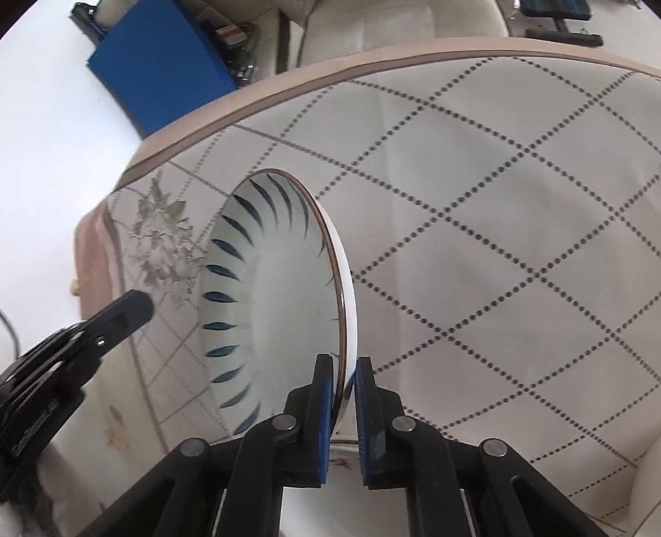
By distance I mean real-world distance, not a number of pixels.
The segment joining the spot at pixel column 565, row 316 and the spot at pixel column 481, row 326 has a length of 0.05 m.
The segment joining the spot at pixel column 119, row 374 and the spot at pixel column 474, row 333 has a length of 0.60 m.
The segment joining the spot at pixel column 404, row 403 and the spot at pixel column 304, row 315 has a length of 0.09 m.
Checking the spot at pixel column 565, row 316 against the spot at pixel column 119, row 374, the farther from the camera turns out to be the spot at pixel column 119, row 374.
